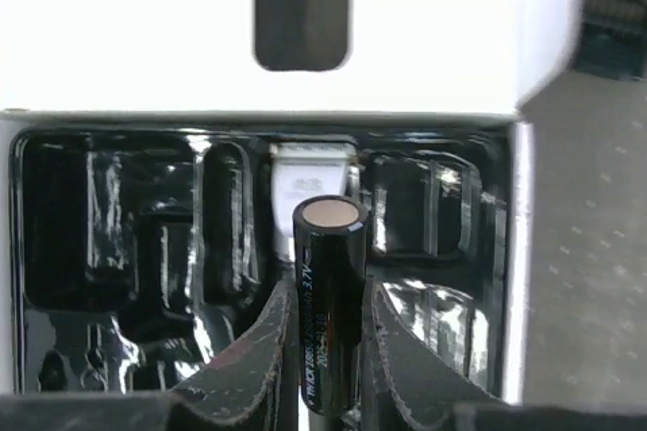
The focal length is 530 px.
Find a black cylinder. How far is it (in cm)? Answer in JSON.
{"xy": [330, 246], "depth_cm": 12.4}
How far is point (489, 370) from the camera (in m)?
0.234
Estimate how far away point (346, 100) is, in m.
0.232
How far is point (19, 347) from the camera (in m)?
0.286
